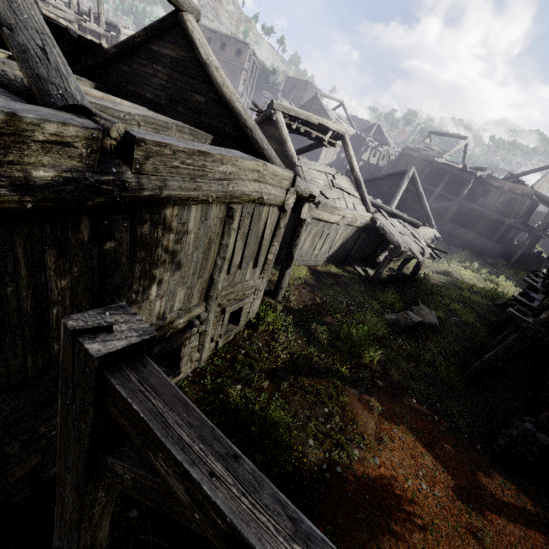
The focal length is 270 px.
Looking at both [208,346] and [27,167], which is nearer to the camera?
[27,167]

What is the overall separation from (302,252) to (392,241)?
15.9 feet

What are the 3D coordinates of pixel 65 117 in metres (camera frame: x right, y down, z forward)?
(-1.92, -1.44, 2.52)

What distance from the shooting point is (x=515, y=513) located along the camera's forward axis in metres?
6.52

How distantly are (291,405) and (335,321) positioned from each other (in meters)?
4.64

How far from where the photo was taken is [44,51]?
2.78m

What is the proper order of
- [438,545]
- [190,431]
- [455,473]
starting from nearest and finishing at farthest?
1. [190,431]
2. [438,545]
3. [455,473]

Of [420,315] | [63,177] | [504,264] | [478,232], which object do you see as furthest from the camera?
[478,232]

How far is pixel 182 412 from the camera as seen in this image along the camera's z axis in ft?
3.76

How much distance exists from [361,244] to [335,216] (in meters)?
3.79

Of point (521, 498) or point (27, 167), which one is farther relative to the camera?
point (521, 498)

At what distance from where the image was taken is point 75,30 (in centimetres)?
759

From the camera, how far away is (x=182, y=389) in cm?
625

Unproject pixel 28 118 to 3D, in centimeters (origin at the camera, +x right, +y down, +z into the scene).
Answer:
(-197, -125, 220)

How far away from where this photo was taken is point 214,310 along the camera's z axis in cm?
634

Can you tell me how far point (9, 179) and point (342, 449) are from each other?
7450mm

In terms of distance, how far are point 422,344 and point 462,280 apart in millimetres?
11602

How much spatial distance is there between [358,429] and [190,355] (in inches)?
184

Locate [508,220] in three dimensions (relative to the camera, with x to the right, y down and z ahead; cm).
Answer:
(2150, -493, 2525)

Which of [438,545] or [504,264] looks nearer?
[438,545]

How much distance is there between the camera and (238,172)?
4.87 m

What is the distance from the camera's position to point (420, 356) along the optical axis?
10859 mm

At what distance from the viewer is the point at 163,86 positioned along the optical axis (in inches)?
306
